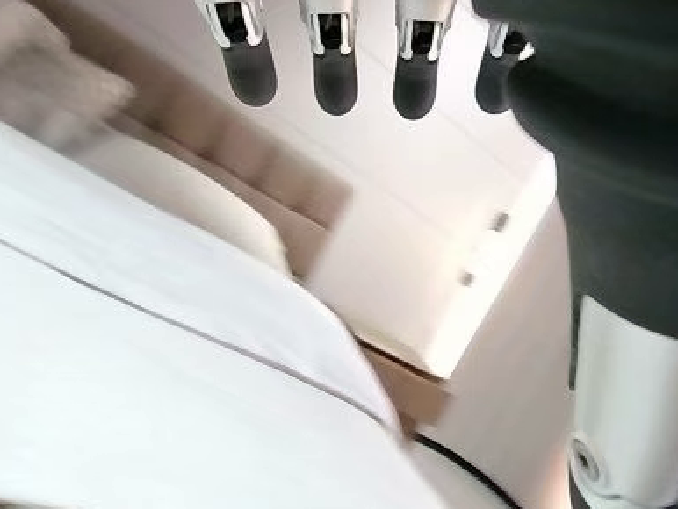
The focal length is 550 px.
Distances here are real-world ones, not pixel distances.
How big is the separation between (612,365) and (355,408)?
0.85 m

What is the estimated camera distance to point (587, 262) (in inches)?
2.58

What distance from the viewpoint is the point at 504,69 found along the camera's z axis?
13.5 cm

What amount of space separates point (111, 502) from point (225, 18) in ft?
1.11

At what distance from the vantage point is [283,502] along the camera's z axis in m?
0.50

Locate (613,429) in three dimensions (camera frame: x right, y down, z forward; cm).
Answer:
(3.7, 2.4, 7.4)

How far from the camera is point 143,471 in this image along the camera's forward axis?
42.1 cm

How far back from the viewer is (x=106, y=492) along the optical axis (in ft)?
1.25

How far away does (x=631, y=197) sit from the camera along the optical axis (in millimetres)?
57

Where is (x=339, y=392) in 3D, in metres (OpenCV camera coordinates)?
(0.003, 0.218, 0.888)

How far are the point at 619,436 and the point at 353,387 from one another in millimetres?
892

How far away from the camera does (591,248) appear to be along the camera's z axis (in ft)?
0.21

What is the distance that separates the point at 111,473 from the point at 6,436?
0.07 metres

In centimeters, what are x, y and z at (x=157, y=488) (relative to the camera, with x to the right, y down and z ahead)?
(-12.9, 16.8, 41.3)

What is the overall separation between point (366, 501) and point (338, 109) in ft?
1.68

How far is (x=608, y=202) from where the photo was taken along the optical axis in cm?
5.9

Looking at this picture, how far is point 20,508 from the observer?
330mm
